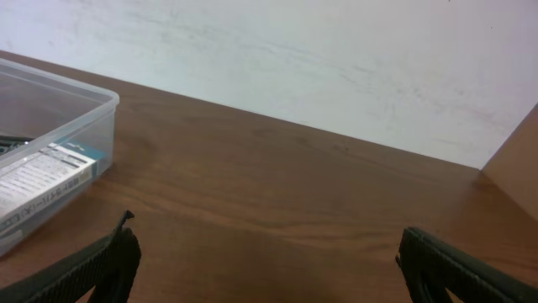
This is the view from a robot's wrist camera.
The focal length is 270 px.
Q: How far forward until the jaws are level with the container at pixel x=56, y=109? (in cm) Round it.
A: 25 cm.
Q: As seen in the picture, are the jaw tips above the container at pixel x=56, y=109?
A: No.
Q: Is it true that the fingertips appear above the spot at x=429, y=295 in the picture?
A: Yes.
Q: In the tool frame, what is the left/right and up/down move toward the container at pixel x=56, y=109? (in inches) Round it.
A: 10 in left / 1 in down.
